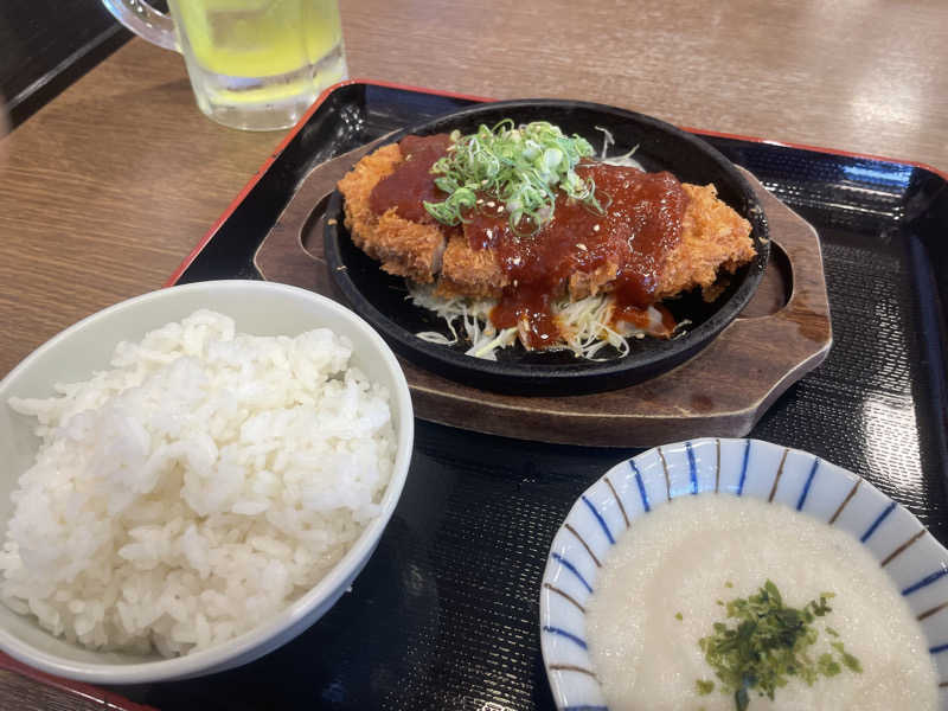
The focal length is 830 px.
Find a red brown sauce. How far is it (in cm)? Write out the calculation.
Location: (559, 239)
Edges: (370, 202), (664, 258)
Size in pixels = sqrt((664 - 370)^2 + (258 - 202)^2) = 299 px
Real size: about 14.0 cm
Depth = focal length * real size / size in pixels = 830 * 14.0 / 299 = 38.9 cm
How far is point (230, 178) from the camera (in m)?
0.493
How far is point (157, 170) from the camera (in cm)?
49.6
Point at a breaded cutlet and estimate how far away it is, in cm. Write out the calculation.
Location: (481, 266)
Edges: (346, 226), (751, 255)
Size in pixels = sqrt((751 - 346)^2 + (255 - 226)^2) = 406 px
Real size: about 19.1 cm
Depth = focal length * real size / size in pixels = 830 * 19.1 / 406 = 39.0 cm
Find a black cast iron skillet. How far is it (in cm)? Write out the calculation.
Location: (563, 363)
Edges: (360, 313), (758, 206)
Size in pixels = sqrt((758 - 360)^2 + (313 - 206)^2) = 412 px
Real size: about 19.6 cm
Depth = focal length * real size / size in pixels = 830 * 19.6 / 412 = 39.5 cm
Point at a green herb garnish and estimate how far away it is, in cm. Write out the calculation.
Location: (512, 173)
Edges: (436, 180), (593, 152)
Size in pixels = sqrt((593 - 436)^2 + (180 - 152)^2) = 159 px
Real size: about 7.6 cm
Depth = focal length * real size / size in pixels = 830 * 7.6 / 159 = 39.7 cm
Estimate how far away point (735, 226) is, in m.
0.385
